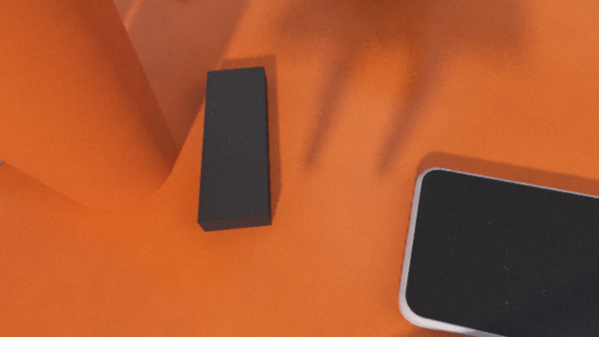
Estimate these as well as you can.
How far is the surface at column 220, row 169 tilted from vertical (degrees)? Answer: 90
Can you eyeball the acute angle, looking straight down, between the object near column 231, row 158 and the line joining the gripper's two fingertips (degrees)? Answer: 84
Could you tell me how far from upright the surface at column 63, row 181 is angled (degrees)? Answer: 6
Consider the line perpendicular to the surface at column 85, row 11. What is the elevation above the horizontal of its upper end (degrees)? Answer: 6
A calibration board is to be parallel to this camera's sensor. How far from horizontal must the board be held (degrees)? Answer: 33
